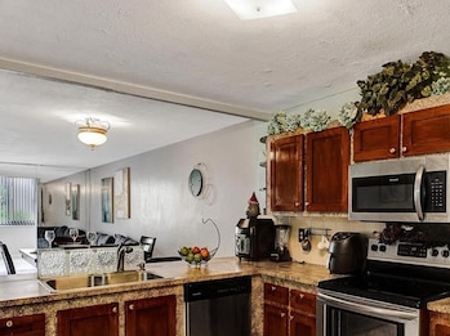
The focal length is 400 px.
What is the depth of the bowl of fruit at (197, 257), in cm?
355.9
